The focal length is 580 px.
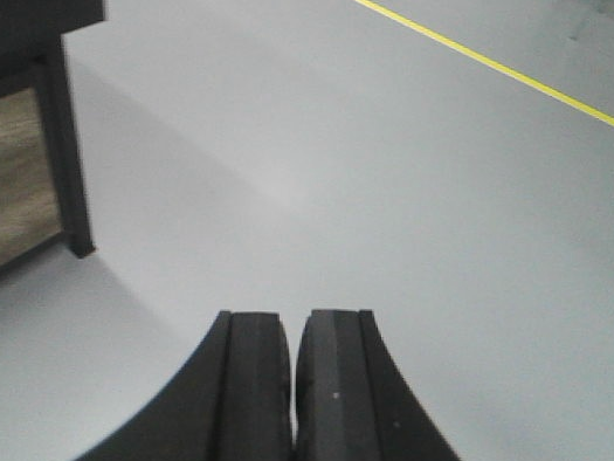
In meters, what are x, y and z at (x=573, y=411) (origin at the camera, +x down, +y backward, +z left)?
(0.407, -1.357, -0.601)

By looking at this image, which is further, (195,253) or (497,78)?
(497,78)

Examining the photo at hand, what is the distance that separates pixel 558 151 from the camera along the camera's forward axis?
2056 mm

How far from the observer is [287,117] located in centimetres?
190.2

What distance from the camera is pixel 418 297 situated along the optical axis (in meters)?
1.495

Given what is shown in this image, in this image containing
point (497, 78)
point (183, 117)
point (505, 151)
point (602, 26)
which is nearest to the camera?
point (183, 117)

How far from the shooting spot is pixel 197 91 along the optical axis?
193.5 centimetres

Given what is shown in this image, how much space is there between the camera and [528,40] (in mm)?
2622

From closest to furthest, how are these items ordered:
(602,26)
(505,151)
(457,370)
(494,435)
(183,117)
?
(494,435), (457,370), (183,117), (505,151), (602,26)

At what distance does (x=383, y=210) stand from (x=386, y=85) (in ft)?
2.230

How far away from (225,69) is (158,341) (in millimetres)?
1163

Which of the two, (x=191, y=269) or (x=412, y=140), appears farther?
(x=412, y=140)

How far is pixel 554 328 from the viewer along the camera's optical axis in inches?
59.60

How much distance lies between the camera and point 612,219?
1.839m

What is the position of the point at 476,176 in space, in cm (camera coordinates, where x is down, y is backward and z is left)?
(-17.7, -188.1, -54.7)

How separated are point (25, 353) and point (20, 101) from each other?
0.529 metres

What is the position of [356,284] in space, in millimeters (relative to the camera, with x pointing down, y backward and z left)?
(137, -1476, -123)

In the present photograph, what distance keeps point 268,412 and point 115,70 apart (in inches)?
80.93

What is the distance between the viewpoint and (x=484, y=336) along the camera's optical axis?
1459 mm

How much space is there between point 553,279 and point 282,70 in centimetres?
116.0

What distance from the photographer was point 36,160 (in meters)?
1.010

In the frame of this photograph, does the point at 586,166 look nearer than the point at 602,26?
Yes

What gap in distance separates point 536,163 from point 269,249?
1049mm
